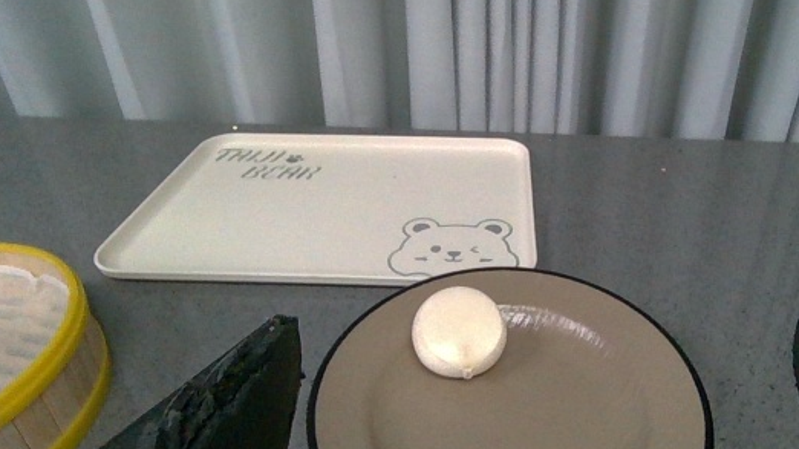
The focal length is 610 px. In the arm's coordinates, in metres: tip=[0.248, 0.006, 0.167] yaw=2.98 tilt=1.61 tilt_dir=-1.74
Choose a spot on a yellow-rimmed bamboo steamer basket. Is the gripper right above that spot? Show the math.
Yellow-rimmed bamboo steamer basket: pixel (49, 344)
Spot straight below the gripper: below the picture
Gap right in the picture ≈ -0.265 m
Gap up in the picture ≈ 0.192 m
Picture right, in the arm's axes = (cos(yaw), sin(yaw)) = (cos(2.98), sin(2.98)) = (-0.987, 0.161)
Picture up, in the arm's axes = (-sin(yaw), cos(yaw)) = (-0.161, -0.987)
Move = gap right × picture right + gap up × picture up = -0.265 × (-0.987, 0.161) + 0.192 × (-0.161, -0.987) = (0.231, -0.232) m
Goal = tip + move = (0.248, 0.006) + (0.231, -0.232) = (0.479, -0.226) m
Distance to move = √(0.231² + (-0.232)²) = 0.327 m
Lined up (within 0.02 m)? 0.327 ≥ 0.02, so no
